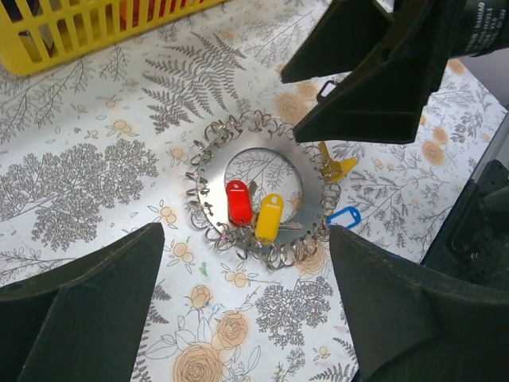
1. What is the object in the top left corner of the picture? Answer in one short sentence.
It is a yellow plastic basket with slotted sides.
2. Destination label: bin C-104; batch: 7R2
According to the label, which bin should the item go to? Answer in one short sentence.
It should go to bin C-104.
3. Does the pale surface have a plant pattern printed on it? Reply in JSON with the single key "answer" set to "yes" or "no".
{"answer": "yes"}
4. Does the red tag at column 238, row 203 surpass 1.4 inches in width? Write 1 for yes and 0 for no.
0
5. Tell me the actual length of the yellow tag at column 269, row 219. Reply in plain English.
The longest visible dimension of the yellow tag at column 269, row 219 is 1.9 inches.
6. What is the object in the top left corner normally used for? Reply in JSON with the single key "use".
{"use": "holding and carrying things"}
